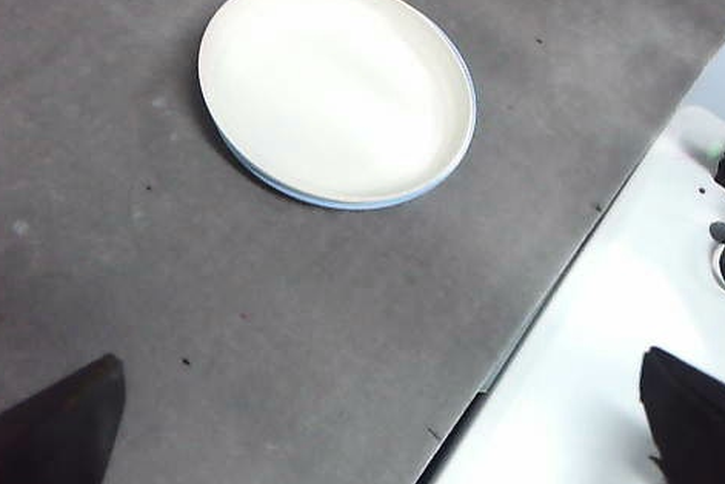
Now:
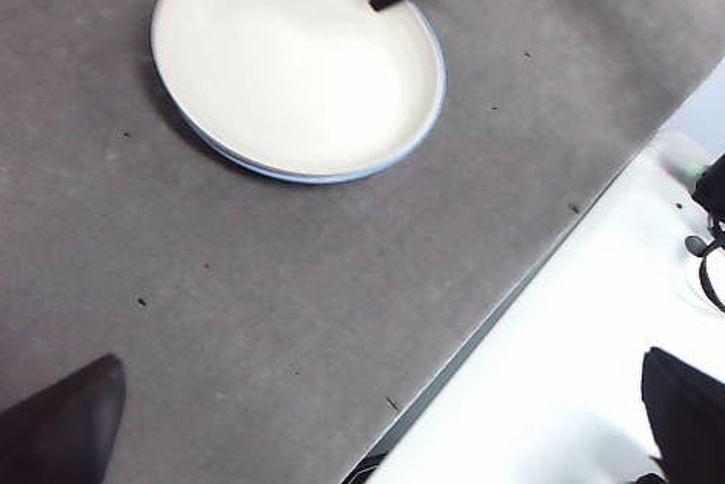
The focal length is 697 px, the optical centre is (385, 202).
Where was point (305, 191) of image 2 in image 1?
[330, 223]
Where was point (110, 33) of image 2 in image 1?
[117, 79]
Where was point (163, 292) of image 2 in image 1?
[204, 348]
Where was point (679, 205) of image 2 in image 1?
[702, 190]
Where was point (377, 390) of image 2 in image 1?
[418, 422]
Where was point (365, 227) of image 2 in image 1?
[391, 255]
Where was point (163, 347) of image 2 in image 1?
[212, 405]
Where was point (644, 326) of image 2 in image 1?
[671, 323]
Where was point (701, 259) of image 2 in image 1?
[723, 247]
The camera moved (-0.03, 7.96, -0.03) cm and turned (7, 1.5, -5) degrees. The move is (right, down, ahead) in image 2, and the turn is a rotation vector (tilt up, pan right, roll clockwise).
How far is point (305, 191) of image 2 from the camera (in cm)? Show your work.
In image 1: (330, 223)
Lens distortion: small
With the camera's turn undone = (330, 223) rotated by (-7, -1.5, 5) degrees = (306, 303)
Shift in y = 303 - 191 = 112 px
Pixels from centre = 303 - 202 = 101 px
Depth = (focal length * move down - pixels from centre * move ahead) / shift = (697 * 7.96 - 101 * (-0.03)) / 112 = (5548.12 - (-3.03)) / 112 = 5551.15 / 112 = 49.6 cm
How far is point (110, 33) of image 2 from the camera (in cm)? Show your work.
In image 1: (117, 79)
Lens distortion: small
With the camera's turn undone = (117, 79) rotated by (-7, -1.5, 5) degrees = (108, 141)
Shift in y = 141 - 33 = 108 px
Pixels from centre = 141 - 202 = -61 px
Depth = (focal length * move down - pixels from centre * move ahead) / shift = (697 * 7.96 - (-61) * (-0.03)) / 108 = (5548.12 - 1.83) / 108 = 5546.29 / 108 = 51.4 cm
